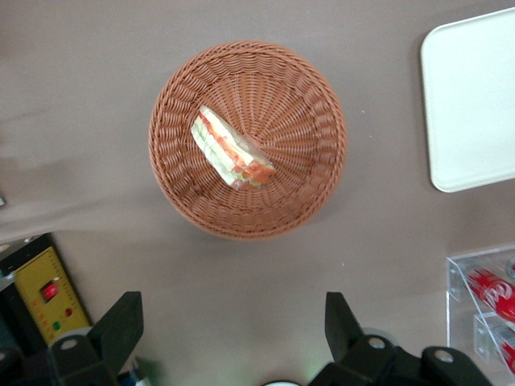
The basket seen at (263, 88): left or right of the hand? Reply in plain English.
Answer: My answer: right.
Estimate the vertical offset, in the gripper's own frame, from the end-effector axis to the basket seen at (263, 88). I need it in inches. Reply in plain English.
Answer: It's 6.5 inches up.
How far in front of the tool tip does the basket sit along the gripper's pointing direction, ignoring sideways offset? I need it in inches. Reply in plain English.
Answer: Close to 13.7 inches.
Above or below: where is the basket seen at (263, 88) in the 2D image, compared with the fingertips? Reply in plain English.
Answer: The basket seen at (263, 88) appears above the fingertips in the 2D image.
